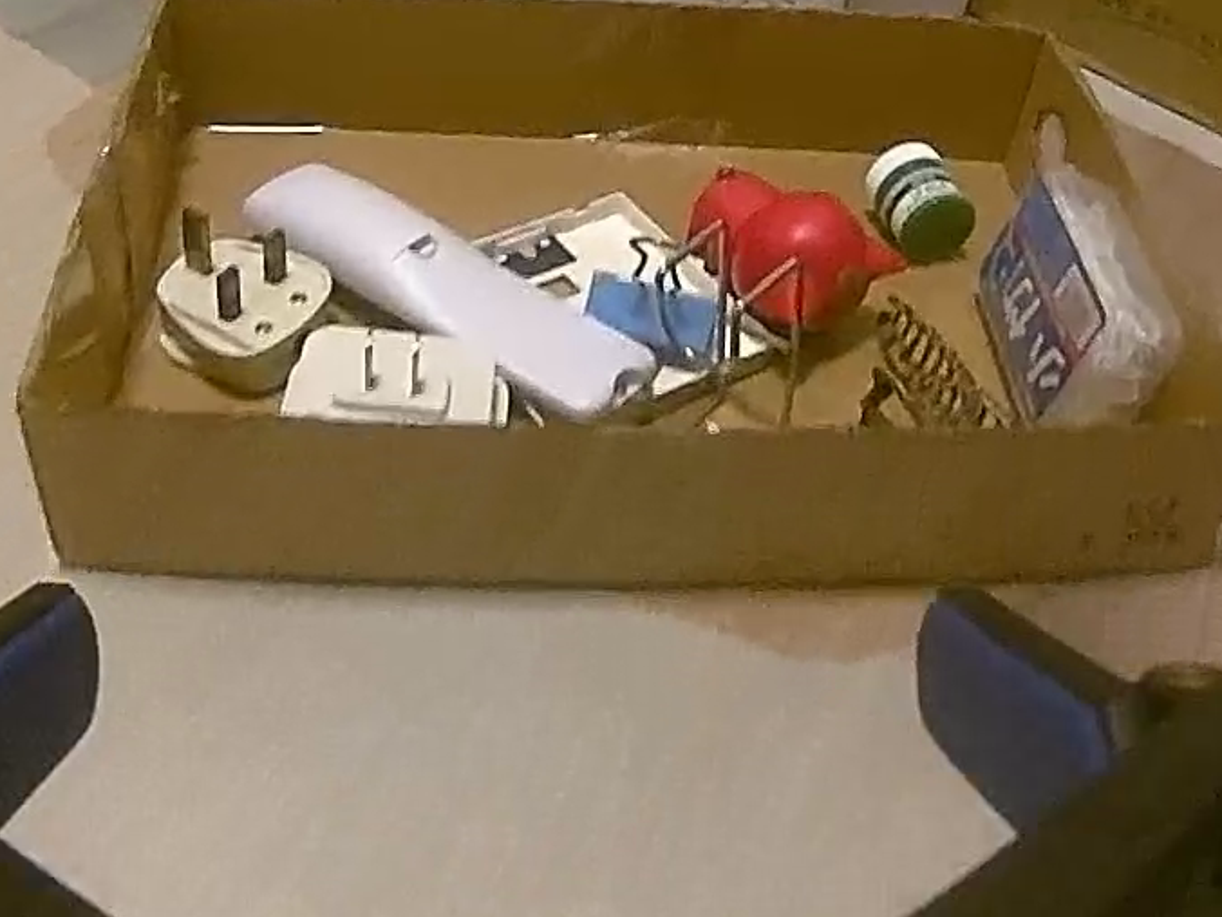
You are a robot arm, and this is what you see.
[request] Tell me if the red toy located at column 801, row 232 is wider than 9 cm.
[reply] No
